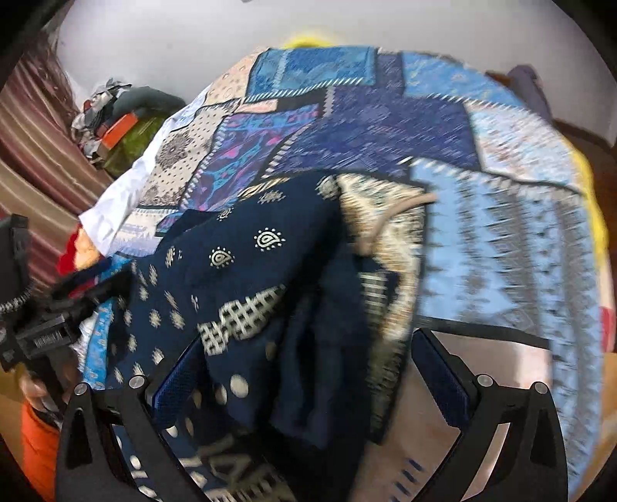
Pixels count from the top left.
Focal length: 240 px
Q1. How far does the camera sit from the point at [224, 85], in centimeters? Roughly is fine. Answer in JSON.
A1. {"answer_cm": 41}

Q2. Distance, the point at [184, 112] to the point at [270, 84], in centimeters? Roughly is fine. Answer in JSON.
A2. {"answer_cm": 26}

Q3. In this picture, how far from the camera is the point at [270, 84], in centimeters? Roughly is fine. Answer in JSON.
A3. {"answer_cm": 37}

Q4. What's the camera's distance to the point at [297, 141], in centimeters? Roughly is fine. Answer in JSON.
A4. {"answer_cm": 24}

